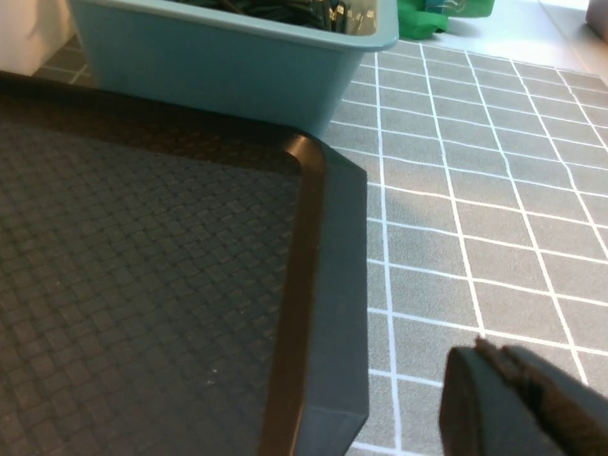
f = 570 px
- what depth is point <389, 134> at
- ~47.9 cm.
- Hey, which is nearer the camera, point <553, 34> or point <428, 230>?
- Point <428, 230>.
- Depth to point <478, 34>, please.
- ~71.3 cm.
